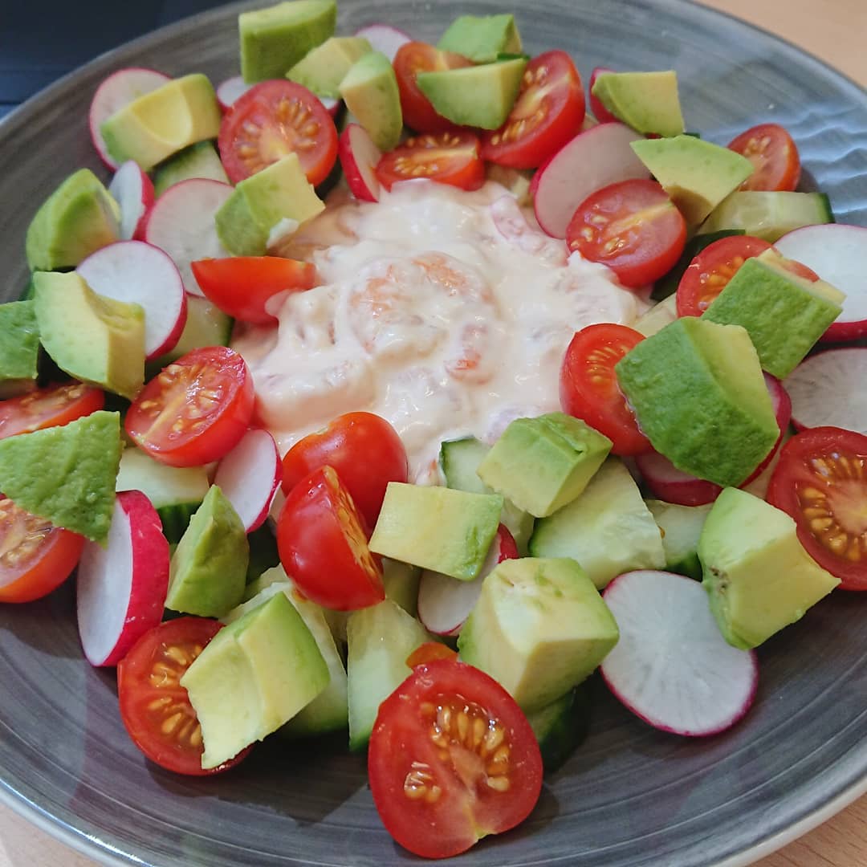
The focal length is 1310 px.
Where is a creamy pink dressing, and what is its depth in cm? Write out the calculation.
Pixel: (427, 319)
Endpoints: (250, 364), (611, 274)
Size in the image = √((611 − 250)² + (364 − 274)²) = 372 px
Actual size ≈ 7.7 cm
Distance from the camera = focal length × actual size ÷ size in the image = 1310 × 7.7 ÷ 372 = 27.1 cm
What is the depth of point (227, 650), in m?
0.21
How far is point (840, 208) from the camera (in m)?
0.28
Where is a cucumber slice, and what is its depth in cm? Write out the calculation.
Pixel: (769, 213)
Endpoints: (700, 226), (830, 207)
Size in the image = √((830 − 700)² + (226 − 207)²) = 131 px
Actual size ≈ 2.7 cm
Distance from the camera = focal length × actual size ÷ size in the image = 1310 × 2.7 ÷ 131 = 27.0 cm
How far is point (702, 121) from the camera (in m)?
0.31
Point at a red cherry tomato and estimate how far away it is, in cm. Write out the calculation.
Pixel: (451, 759)
Endpoints: (445, 856), (456, 661)
Size in the image = √((456 − 445)² + (856 − 661)²) = 195 px
Actual size ≈ 3.1 cm
Distance from the camera = focal length × actual size ÷ size in the image = 1310 × 3.1 ÷ 195 = 20.8 cm
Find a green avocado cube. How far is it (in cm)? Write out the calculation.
Pixel: (544, 461)
Endpoints: (482, 480), (610, 441)
Size in the image = √((610 − 482)² + (480 − 441)²) = 134 px
Actual size ≈ 2.3 cm
Distance from the camera = focal length × actual size ÷ size in the image = 1310 × 2.3 ÷ 134 = 22.5 cm
